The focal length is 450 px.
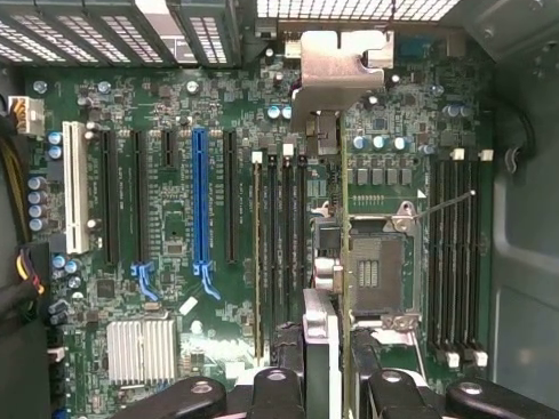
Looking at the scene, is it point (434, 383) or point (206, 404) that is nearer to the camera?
point (206, 404)

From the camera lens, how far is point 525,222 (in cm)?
28.6

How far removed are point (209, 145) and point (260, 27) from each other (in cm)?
8.4

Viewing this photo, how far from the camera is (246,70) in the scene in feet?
1.012

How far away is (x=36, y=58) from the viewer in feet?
0.935

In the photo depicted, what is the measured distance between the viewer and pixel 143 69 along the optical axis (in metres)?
0.306

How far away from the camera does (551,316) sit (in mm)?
256

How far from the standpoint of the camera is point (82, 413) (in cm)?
31.6

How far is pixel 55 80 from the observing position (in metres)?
0.305

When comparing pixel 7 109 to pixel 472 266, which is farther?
pixel 472 266

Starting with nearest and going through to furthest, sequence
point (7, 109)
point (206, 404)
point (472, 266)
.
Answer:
point (206, 404)
point (7, 109)
point (472, 266)

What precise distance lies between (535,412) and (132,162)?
27.7 centimetres

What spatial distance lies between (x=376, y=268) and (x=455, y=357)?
81 millimetres

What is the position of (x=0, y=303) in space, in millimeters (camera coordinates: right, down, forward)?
(-151, 51, 249)

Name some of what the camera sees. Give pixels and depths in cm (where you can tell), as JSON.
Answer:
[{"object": "CPU socket", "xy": [374, 259], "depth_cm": 31.7}, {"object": "gpu", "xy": [322, 322]}]

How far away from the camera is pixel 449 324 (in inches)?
12.64

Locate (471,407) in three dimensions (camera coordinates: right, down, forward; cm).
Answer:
(4.2, 4.3, 9.6)

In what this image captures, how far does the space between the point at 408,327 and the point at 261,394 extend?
0.790 feet
